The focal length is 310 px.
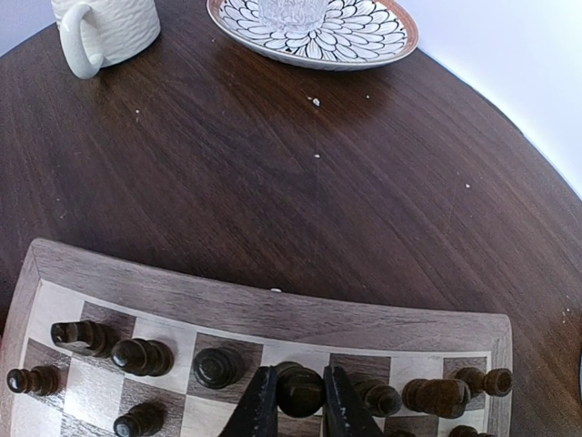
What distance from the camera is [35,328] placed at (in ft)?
0.371

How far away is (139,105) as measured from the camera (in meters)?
0.214

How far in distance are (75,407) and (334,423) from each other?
0.125m

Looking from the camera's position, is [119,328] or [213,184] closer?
[119,328]

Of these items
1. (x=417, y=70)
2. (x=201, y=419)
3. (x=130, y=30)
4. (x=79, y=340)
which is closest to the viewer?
(x=79, y=340)

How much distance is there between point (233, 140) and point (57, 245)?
13.3cm

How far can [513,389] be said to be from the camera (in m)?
0.151

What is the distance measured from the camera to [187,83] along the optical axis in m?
0.229

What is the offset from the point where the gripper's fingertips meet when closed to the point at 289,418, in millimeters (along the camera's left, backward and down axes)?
(4, -24, 34)

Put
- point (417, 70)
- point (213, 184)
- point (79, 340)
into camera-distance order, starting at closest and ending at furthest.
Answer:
point (79, 340)
point (213, 184)
point (417, 70)

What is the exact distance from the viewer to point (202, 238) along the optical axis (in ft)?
0.571

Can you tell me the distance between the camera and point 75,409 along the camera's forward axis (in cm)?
10.0

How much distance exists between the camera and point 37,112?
0.660 ft

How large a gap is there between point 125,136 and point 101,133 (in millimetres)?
23

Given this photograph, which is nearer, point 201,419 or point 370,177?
point 201,419

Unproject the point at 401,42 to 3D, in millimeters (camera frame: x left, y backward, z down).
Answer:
(-102, -254, -168)

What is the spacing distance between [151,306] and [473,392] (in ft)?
0.533

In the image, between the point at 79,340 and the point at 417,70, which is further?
the point at 417,70

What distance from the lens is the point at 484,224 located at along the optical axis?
20.5cm

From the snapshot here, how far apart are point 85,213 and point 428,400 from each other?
0.219m

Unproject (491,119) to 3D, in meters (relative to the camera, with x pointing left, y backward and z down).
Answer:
(-0.204, -0.266, -0.100)

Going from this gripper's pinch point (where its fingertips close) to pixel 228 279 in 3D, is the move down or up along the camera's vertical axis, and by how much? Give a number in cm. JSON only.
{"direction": "up", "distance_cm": 2.0}

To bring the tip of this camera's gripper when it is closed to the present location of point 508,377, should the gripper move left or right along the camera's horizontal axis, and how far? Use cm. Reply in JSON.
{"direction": "right", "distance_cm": 9.5}

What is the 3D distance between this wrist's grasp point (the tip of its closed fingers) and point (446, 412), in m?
0.063

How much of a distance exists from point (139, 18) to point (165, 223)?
7.71 inches

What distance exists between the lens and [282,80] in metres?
0.242

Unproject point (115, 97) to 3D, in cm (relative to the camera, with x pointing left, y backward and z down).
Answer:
(15.0, -21.5, -9.9)
